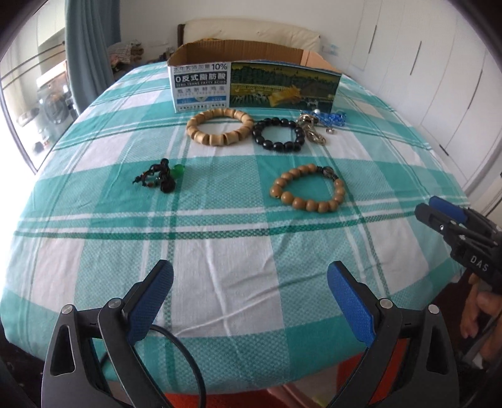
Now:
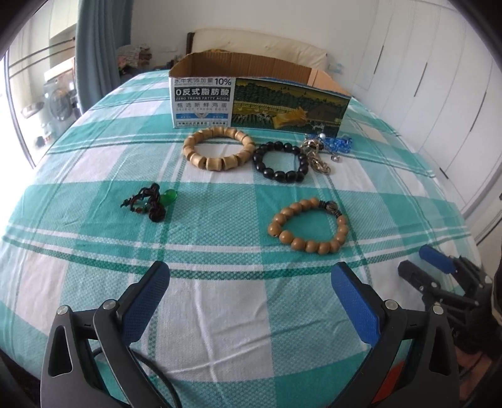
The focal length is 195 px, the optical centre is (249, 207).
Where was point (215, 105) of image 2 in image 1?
[214, 88]
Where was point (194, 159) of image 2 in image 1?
[198, 137]
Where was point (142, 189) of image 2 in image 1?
[153, 166]
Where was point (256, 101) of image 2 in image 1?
[252, 82]
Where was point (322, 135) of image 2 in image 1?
[316, 111]
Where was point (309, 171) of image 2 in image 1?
[305, 142]
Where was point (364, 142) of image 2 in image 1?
[358, 117]
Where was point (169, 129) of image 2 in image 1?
[172, 114]
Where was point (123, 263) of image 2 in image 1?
[138, 232]
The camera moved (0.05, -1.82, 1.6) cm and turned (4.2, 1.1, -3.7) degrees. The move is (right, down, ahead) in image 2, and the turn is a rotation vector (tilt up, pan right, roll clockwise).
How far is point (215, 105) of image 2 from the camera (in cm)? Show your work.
Same point in image 1: (214, 88)
Lens distortion: too large to triangulate
Depth: about 23.6 cm
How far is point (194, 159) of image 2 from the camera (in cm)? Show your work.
Same point in image 1: (198, 137)
Lens distortion: too large to triangulate
Depth: about 19.5 cm
